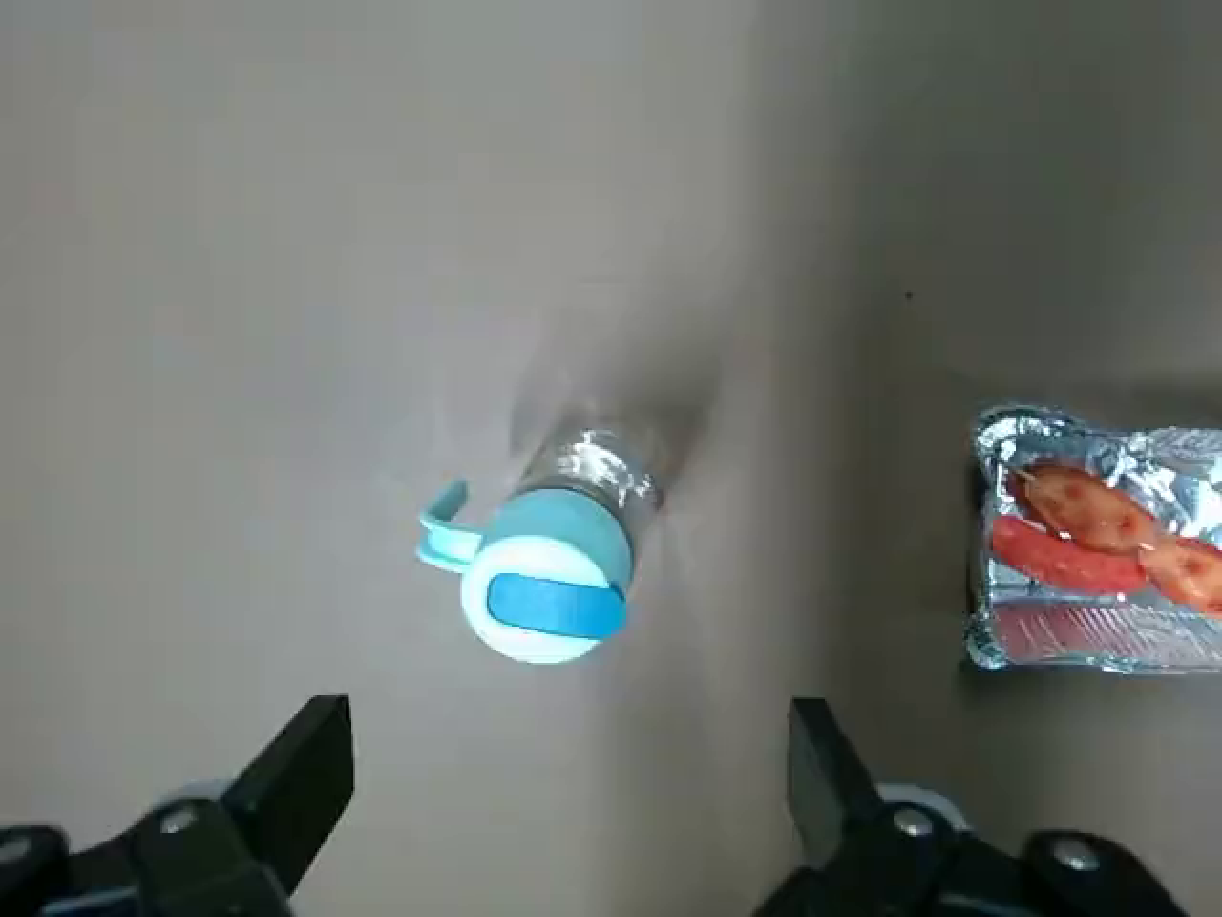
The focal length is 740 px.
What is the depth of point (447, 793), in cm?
53.2
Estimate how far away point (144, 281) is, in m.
0.47
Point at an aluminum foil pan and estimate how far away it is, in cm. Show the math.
Position in the image: (1098, 566)
Edges: (1093, 666), (1100, 429)
Size in pixels = √((1100 - 1093)² + (666 - 429)²) = 237 px
Physical size ≈ 14.7 cm
Depth = focal length × physical size / size in pixels = 740 × 14.7 / 237 = 45.9 cm
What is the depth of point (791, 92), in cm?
42.0
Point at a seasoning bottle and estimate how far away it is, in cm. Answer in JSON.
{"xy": [556, 566], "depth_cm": 28.3}
